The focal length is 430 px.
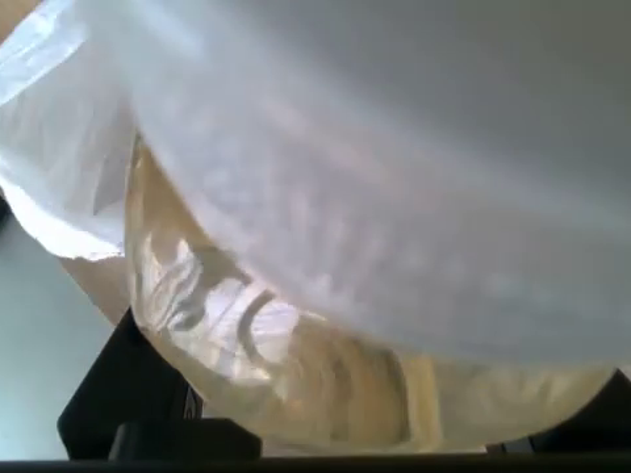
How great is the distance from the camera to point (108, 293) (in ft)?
1.364

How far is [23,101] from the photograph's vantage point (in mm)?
369

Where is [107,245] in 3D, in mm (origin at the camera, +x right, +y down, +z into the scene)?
(-174, 7, 346)

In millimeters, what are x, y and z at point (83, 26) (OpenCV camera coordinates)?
(-195, -177, 345)

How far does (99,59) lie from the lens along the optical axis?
0.384 metres

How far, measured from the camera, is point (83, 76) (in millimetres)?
389

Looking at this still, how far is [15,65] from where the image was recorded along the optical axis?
0.353 meters

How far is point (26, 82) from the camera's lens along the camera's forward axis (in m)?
0.359

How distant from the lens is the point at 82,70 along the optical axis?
0.382 meters

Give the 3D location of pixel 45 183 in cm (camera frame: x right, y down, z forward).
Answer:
(-25.4, -5.0, 38.4)

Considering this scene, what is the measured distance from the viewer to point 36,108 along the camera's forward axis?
0.380 m

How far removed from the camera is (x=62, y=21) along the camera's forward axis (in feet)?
1.116
